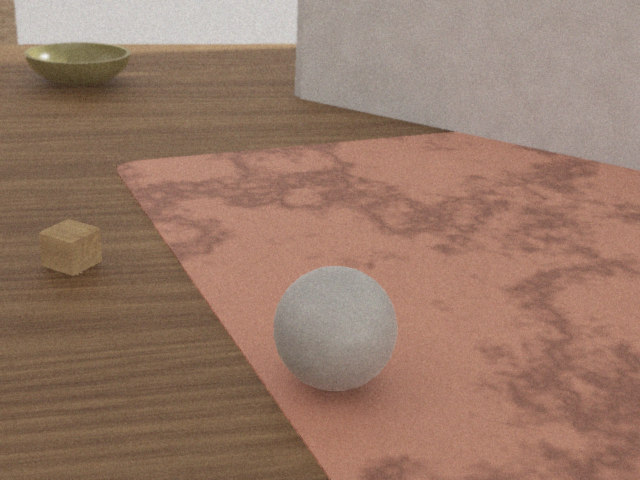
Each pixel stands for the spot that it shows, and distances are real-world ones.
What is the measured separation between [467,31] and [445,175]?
0.12 metres

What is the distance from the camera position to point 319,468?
273mm

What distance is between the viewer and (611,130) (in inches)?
21.85

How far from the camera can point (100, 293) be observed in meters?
0.37

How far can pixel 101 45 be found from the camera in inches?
28.69

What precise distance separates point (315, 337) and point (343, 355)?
1.1cm

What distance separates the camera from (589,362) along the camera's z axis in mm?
336

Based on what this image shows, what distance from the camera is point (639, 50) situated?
0.53 meters

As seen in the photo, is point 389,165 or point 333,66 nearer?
point 389,165

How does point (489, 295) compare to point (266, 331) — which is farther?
point (489, 295)

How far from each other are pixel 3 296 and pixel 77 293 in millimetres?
29

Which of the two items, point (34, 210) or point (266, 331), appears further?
point (34, 210)

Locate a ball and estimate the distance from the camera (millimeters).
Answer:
(335, 328), 286 millimeters

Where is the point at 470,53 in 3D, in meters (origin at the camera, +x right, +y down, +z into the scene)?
(0.100, -0.123, 0.591)

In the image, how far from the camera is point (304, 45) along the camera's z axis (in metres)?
0.66

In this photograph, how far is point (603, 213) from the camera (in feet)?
1.58

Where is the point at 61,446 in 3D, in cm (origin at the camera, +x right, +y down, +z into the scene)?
(-8.0, 6.4, 27.7)

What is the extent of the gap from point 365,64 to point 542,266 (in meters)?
0.27
